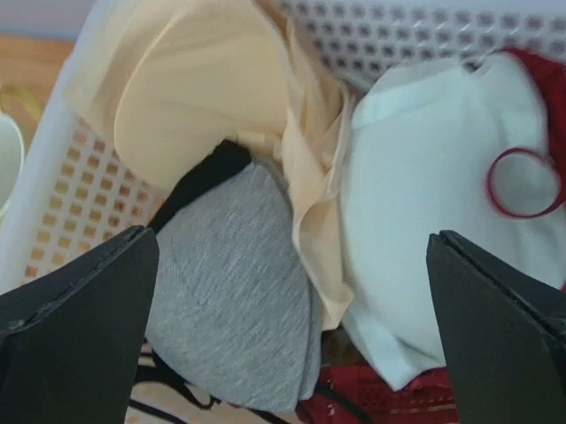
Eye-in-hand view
I'd like to know the distance between the spot at pixel 244,280 and point 541,415.
Answer:
215 mm
How far does the spot at pixel 244,280 lie from the point of view of this shot?
Answer:
288 mm
camera to point 249,96 distance pls
Answer:
313 mm
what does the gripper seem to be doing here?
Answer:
picking up clothing items
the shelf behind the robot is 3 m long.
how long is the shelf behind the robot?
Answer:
the shelf behind the robot is 3 m long.
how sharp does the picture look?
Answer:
it's a bit soft and blurry overall.
Which object has the greater depth, point 523,214 or point 541,415?
Answer:
Point 523,214
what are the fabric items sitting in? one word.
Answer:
basket
